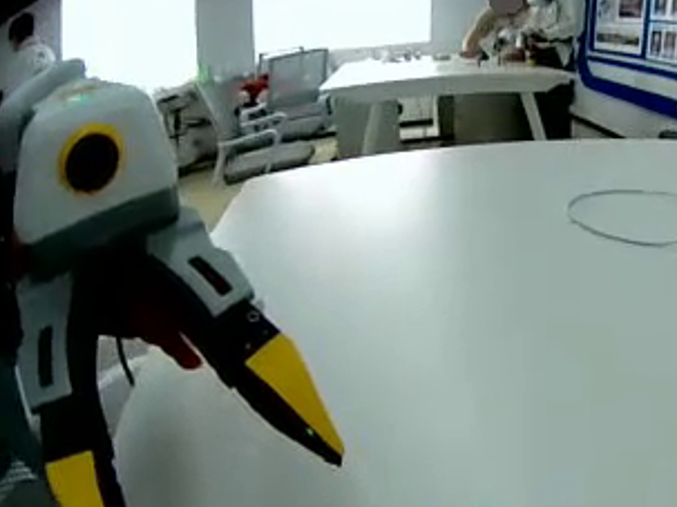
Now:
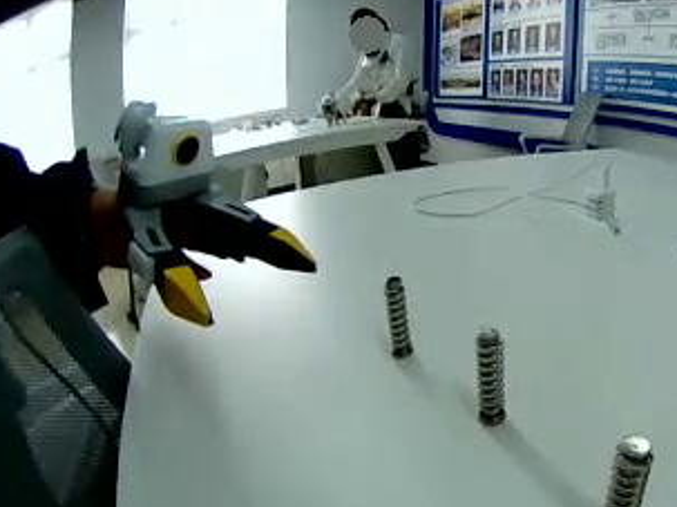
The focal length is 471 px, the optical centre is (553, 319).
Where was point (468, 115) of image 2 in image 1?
[623, 73]
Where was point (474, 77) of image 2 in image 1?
[633, 34]
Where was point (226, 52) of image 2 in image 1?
out of view
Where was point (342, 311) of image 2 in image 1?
[429, 467]
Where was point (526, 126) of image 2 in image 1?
out of view
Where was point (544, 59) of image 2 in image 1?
out of view
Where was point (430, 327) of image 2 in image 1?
out of view
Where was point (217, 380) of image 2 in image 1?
out of view
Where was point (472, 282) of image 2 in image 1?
[668, 430]
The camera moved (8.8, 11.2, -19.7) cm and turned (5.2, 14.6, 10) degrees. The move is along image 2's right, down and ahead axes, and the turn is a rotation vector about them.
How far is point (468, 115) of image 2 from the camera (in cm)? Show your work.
Match in image 1: (623, 73)
Lens distortion: too large to triangulate
Estimated depth ≈ 410.2 cm
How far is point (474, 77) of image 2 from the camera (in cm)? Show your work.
Match in image 1: (633, 34)
Lens distortion: too large to triangulate
Estimated depth ≈ 382.9 cm
